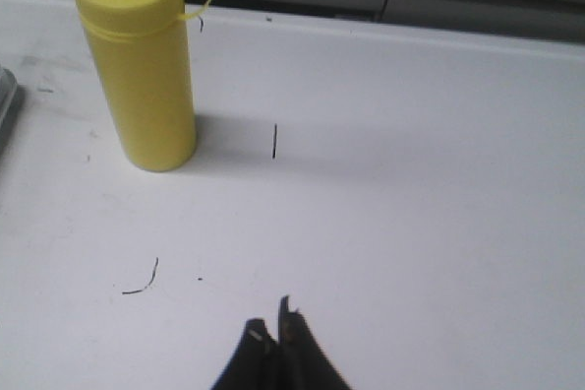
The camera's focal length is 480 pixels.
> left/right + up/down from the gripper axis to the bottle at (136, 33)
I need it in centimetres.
left: 8.0; up: 7.4
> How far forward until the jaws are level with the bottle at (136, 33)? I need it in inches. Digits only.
7.9
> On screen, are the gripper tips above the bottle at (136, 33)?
no
